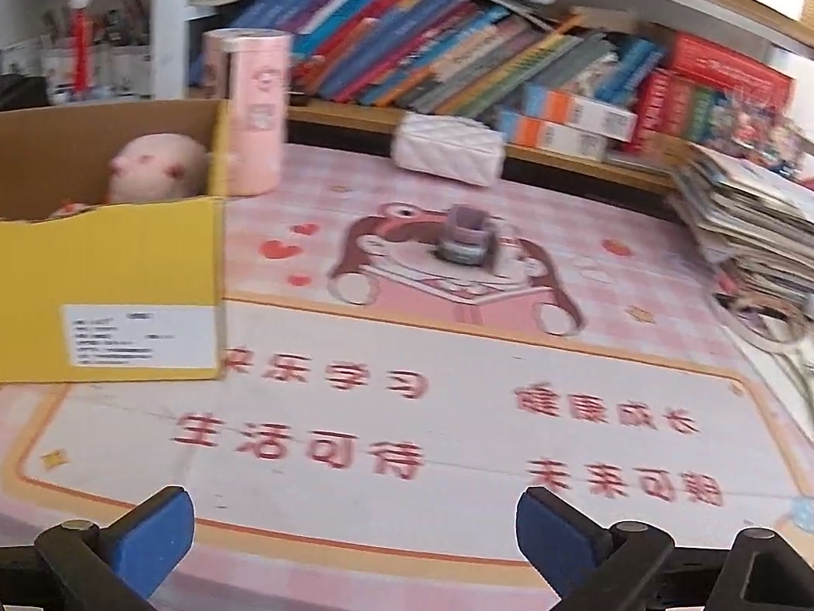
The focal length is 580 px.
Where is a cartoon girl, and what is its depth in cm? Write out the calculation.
Pixel: (392, 268)
Edge pixels: (343, 247), (565, 291)
Apparent size = √((565 − 343)² + (291 − 247)²) = 226 px
Physical size ≈ 19.4 cm
Distance = focal length × physical size ÷ apparent size = 580 × 19.4 ÷ 226 = 49.8 cm
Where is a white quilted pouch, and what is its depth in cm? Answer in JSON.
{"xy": [461, 149], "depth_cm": 60.8}
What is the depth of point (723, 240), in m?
0.515
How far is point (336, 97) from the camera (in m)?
0.737
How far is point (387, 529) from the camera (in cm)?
27.1
